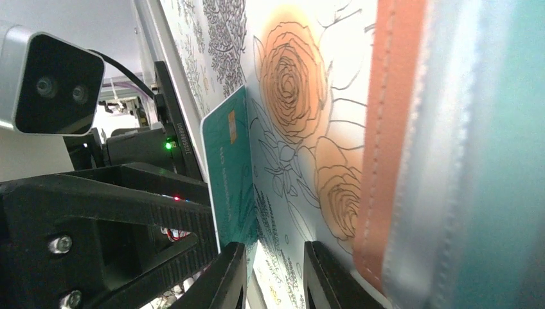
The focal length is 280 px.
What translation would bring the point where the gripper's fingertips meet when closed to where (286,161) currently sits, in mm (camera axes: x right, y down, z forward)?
(3, -32, 5)

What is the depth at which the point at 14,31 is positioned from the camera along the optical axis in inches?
4.36

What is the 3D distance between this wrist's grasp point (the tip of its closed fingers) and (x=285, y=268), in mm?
35

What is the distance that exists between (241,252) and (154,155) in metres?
0.194

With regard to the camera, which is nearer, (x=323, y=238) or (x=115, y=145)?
(x=323, y=238)

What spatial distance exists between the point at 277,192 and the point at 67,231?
82 mm

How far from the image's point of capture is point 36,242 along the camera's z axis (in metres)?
0.097

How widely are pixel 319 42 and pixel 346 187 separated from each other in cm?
3.8

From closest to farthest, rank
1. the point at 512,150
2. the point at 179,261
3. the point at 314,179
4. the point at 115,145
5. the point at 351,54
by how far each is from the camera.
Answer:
the point at 512,150, the point at 351,54, the point at 314,179, the point at 179,261, the point at 115,145

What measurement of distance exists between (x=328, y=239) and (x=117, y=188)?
8.3 centimetres

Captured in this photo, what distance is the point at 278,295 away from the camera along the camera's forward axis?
14.5cm

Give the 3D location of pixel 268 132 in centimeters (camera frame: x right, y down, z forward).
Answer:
(-0.2, -1.0, 10.9)

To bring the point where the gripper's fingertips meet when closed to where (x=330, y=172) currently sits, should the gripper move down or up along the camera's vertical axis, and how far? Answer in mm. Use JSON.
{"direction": "up", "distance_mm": 30}

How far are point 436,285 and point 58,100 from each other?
6.33 inches

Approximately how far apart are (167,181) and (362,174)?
0.115 m

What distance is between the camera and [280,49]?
0.284 ft

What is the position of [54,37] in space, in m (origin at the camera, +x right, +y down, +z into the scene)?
(-0.095, -0.052, 0.119)

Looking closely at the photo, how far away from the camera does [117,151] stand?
0.240 metres

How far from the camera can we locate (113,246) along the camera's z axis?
0.399 ft

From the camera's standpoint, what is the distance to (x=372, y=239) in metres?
0.069

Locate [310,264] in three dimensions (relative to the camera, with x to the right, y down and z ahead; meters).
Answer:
(0.011, 0.031, 0.079)

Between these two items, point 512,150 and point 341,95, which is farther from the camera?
point 341,95

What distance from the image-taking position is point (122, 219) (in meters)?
0.104

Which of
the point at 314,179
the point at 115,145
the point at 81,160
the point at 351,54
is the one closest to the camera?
the point at 351,54

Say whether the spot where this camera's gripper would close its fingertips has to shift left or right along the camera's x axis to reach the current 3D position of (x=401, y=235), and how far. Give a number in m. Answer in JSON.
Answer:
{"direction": "right", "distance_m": 0.026}

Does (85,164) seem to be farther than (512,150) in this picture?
Yes

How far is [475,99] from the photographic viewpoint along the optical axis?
4.1cm
